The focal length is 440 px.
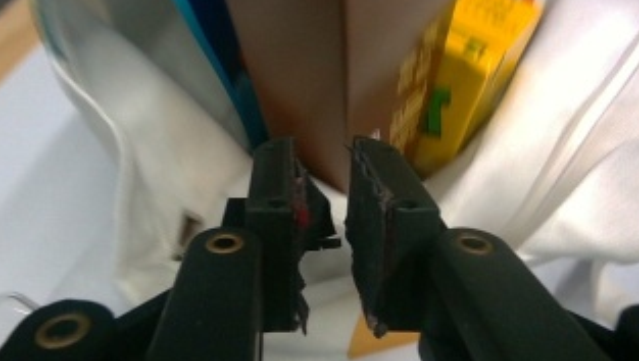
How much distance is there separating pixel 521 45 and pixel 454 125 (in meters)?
0.040

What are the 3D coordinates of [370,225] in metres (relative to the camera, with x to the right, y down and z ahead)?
(0.010, 0.009, 0.089)

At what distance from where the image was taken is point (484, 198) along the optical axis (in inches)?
7.75

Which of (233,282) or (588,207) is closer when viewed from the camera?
(233,282)

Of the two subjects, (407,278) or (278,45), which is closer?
(407,278)

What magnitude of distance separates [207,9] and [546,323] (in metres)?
0.140

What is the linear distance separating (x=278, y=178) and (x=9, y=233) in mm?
252

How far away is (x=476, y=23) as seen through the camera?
0.558ft

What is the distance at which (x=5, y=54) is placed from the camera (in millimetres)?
352

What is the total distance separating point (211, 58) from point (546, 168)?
0.492ft

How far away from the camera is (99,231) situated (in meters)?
0.257

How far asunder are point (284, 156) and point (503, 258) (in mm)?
48

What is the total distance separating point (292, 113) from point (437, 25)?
58 mm

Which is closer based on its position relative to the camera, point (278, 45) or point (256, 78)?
point (278, 45)

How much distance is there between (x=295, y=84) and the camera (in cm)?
14.7

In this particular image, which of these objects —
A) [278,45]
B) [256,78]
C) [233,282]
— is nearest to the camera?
[233,282]

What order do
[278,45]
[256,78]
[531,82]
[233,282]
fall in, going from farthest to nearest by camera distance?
[531,82] > [256,78] > [278,45] > [233,282]

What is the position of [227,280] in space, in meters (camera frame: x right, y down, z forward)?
(-0.013, 0.015, 0.064)

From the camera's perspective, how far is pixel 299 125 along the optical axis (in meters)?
0.171

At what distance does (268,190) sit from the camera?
0.276 feet

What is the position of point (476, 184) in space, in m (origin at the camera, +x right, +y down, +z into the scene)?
(0.067, 0.002, 0.197)

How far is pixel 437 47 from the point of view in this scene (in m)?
0.163

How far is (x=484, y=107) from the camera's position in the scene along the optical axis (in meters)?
0.197
